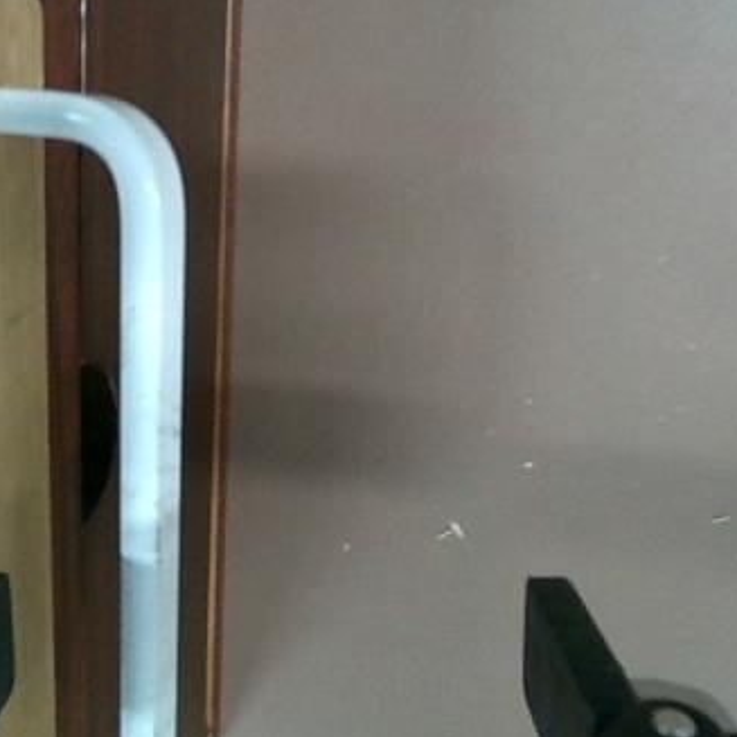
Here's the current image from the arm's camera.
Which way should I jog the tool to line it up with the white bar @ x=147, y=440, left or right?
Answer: left
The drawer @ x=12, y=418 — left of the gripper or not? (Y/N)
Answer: Y
